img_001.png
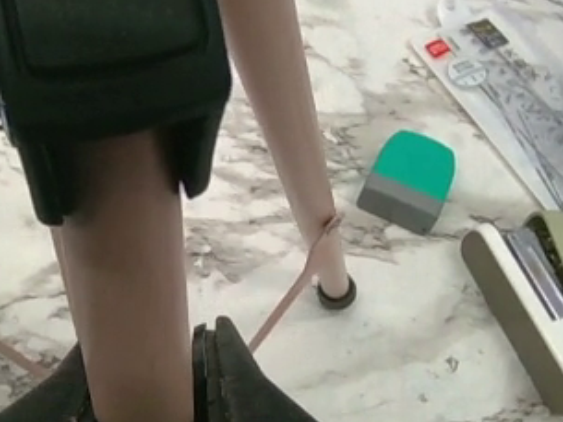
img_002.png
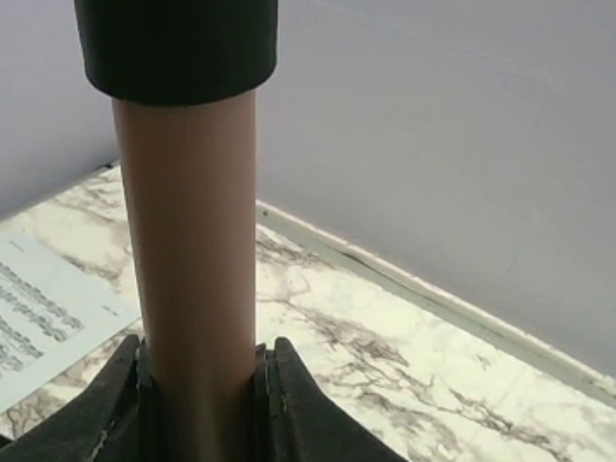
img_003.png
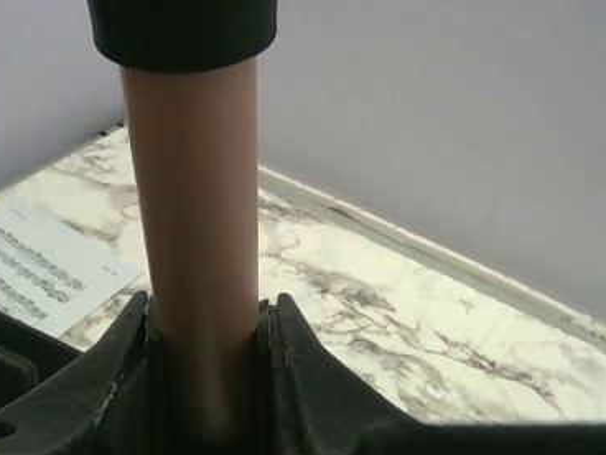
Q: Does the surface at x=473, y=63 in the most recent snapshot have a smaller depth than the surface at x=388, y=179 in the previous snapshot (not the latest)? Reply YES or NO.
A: YES
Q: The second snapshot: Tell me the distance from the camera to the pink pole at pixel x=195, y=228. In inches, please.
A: 3.6
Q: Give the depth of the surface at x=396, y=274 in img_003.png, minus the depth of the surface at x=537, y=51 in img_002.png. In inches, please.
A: 4.5
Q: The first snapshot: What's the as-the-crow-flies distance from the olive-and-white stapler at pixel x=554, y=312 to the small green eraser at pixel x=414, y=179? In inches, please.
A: 3.9
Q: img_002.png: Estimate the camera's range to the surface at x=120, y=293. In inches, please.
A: 24.7
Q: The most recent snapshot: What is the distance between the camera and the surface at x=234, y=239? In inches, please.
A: 3.9
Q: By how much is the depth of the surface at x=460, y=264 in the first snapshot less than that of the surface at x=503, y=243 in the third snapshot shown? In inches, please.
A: 8.7
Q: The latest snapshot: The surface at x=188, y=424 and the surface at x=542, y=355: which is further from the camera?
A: surface at x=542, y=355
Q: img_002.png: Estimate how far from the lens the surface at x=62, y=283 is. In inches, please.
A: 24.9
